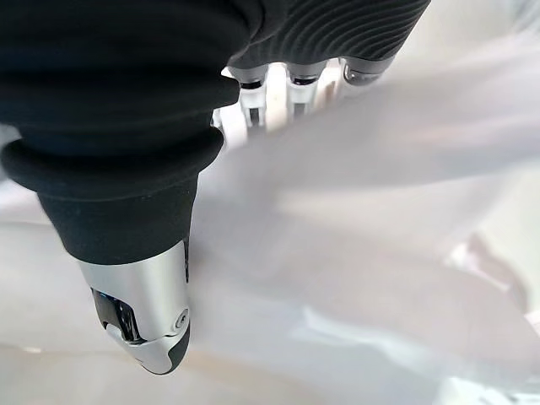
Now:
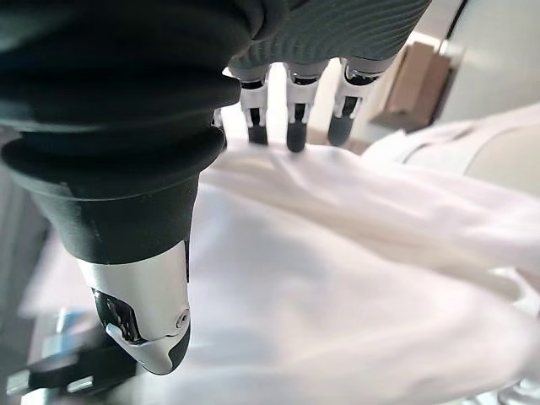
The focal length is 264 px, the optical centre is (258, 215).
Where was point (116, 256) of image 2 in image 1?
on the gripper
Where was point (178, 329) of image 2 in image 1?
on the gripper
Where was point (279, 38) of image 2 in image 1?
on the gripper
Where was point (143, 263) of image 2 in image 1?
on the gripper
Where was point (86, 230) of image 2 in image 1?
on the gripper
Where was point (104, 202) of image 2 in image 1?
on the gripper
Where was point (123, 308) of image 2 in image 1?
on the gripper
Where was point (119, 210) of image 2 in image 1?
on the gripper
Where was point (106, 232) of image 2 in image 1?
on the gripper
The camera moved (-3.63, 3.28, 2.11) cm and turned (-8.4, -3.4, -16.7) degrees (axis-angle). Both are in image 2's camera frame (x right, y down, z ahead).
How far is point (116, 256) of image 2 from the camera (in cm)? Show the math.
In image 1: it moves with the camera, so can't triangulate
Estimated depth: about 9.4 cm
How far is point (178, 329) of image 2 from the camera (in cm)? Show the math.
In image 1: it moves with the camera, so can't triangulate
Estimated depth: about 13.4 cm
